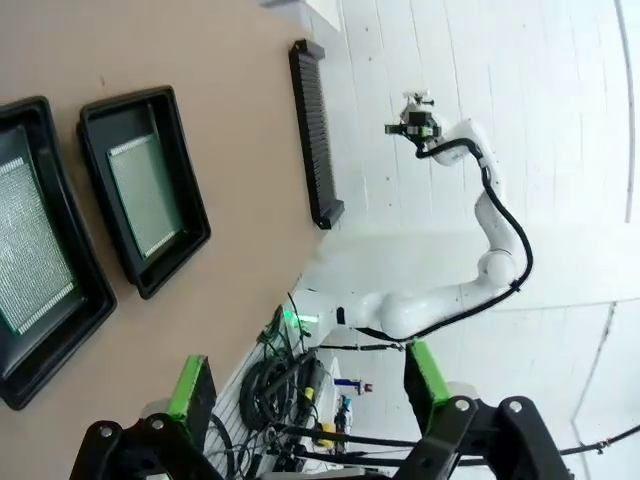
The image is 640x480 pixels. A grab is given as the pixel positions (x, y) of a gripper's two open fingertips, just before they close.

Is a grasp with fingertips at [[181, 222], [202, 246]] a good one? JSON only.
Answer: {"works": true}

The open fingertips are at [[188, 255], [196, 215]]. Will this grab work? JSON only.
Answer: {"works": false, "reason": "slips"}

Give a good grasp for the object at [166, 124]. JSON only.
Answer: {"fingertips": [[127, 82], [135, 118]]}

